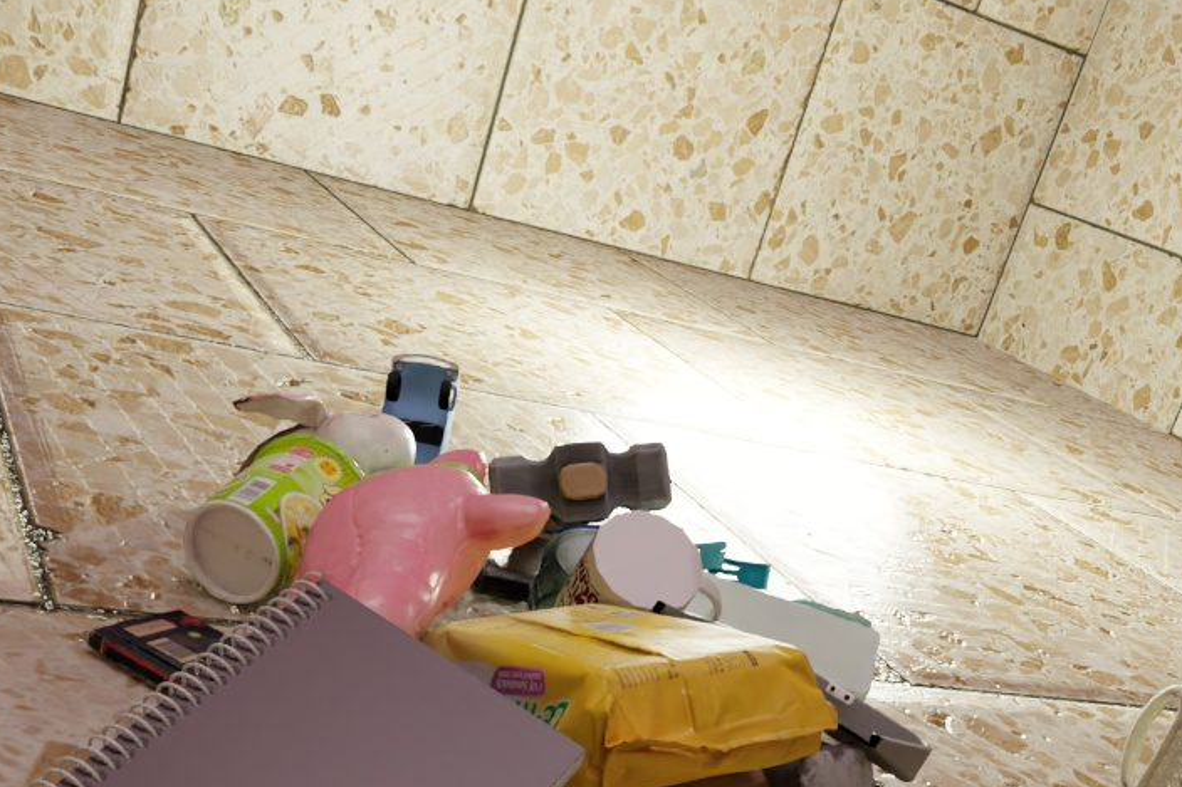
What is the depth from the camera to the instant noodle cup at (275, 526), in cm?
102.4
